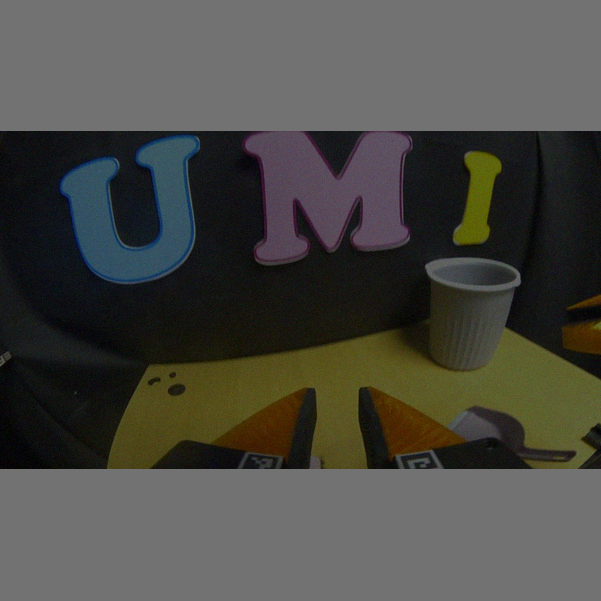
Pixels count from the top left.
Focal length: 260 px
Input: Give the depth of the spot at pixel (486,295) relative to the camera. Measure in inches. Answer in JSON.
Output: {"value_in": 16.6}
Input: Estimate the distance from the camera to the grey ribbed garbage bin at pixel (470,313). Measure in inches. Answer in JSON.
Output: {"value_in": 17.8}
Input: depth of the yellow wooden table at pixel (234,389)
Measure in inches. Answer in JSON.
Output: {"value_in": 24.7}
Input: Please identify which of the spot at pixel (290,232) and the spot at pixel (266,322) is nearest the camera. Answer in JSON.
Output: {"value": "spot at pixel (290,232)"}
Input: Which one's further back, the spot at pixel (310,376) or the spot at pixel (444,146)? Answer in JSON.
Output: {"value": "spot at pixel (310,376)"}
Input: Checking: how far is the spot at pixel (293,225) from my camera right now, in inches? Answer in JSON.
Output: {"value_in": 18.9}
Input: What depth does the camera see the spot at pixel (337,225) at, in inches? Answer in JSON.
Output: {"value_in": 19.4}
